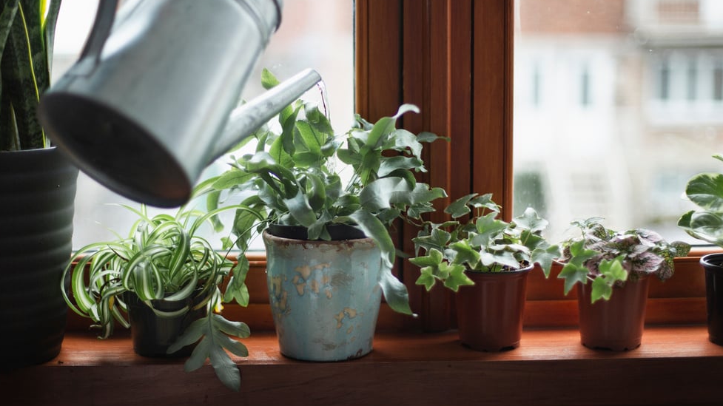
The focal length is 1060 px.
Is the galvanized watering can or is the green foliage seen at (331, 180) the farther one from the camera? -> green foliage
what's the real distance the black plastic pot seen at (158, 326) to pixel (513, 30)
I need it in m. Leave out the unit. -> 0.57
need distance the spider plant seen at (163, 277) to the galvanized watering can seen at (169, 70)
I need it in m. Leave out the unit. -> 0.47
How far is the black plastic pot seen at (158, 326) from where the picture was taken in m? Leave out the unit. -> 1.23
